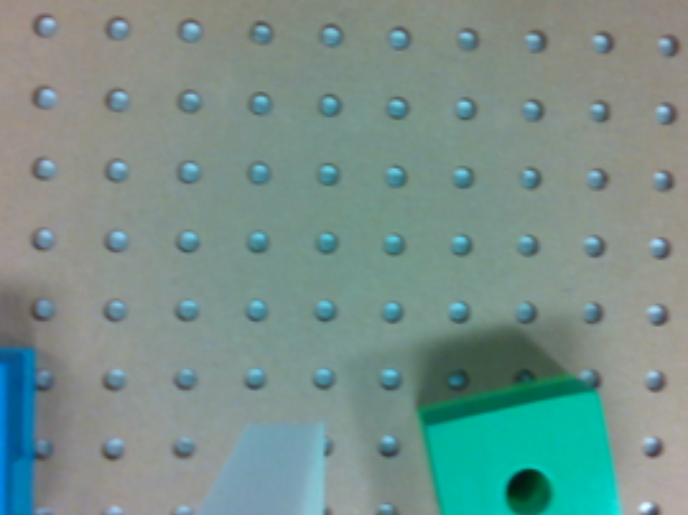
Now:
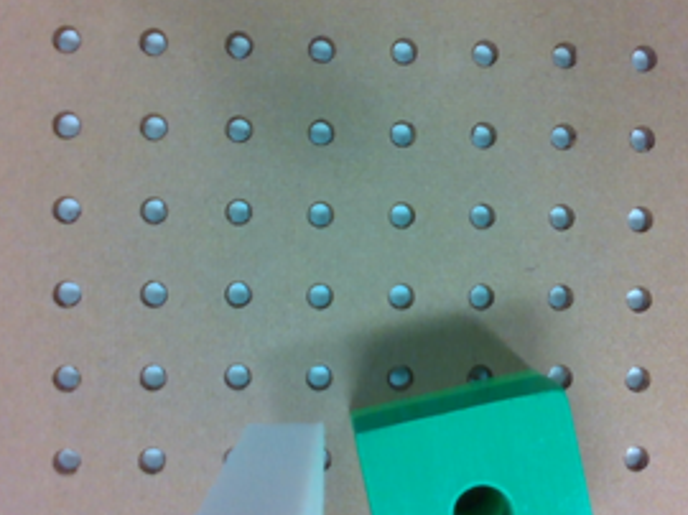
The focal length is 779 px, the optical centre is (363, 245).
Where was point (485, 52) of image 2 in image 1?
[533, 107]
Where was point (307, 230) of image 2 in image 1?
[382, 257]
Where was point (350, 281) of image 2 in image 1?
[418, 300]
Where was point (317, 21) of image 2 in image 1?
[392, 83]
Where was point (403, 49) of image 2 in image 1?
[465, 106]
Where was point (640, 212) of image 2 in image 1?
[661, 242]
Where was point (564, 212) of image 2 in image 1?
[596, 242]
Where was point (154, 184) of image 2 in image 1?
[258, 220]
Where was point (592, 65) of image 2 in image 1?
[623, 119]
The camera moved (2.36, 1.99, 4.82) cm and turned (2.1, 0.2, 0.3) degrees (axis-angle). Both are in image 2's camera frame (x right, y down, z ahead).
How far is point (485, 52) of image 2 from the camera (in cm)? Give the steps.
Same point in image 1: (533, 107)
Lens distortion: small
Without the rotation = (533, 107) rotated by (-2.1, -0.2, -0.3) degrees = (529, 135)
Shift in y = 135 − 52 = 83 px
Pixels from centre = 135 − 245 = -110 px
Depth = (focal length × move down − pixels from centre × move ahead) / shift = (779 × 1.99 − (-110) × 4.82) / 83 = (1550.21 − (-530.2)) / 83 = 2080.41 / 83 = 25.1 cm
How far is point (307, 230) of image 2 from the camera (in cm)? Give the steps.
Same point in image 1: (382, 257)
Lens distortion: small
Without the rotation = (382, 257) rotated by (-2.1, -0.2, -0.3) degrees = (379, 285)
Shift in x = 379 − 307 = 72 px
Pixels from centre = 379 − 363 = 16 px
Depth = (focal length × move right − pixels from centre × move ahead) / shift = (779 × 2.36 − 16 × 4.82) / 72 = (1838.44 − 77.12) / 72 = 1761.32 / 72 = 24.5 cm
